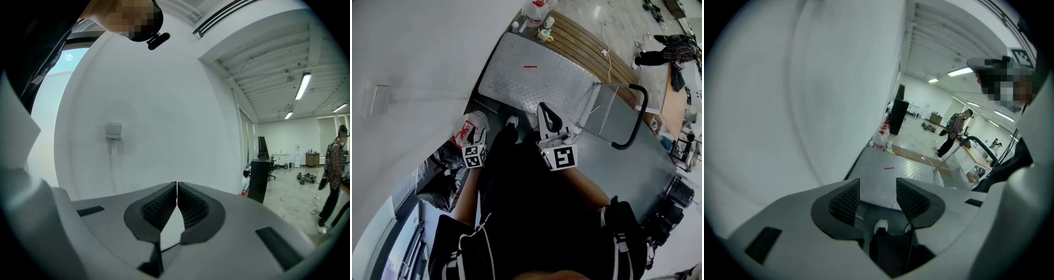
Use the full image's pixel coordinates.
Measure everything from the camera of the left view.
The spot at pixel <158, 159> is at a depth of five hundred thirty-one millimetres.
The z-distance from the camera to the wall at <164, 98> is five hundred seventy-four millimetres.
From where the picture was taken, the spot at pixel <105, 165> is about three hundred fifty-six millimetres away.
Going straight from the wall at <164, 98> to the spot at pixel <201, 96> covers four hundred seventy-one millimetres.
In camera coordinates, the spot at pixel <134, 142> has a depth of four hundred fifty-six millimetres.
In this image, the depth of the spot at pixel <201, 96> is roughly eight hundred seventeen millimetres.
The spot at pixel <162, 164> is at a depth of five hundred forty-five millimetres.
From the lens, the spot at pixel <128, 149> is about four hundred thirty-five millimetres away.
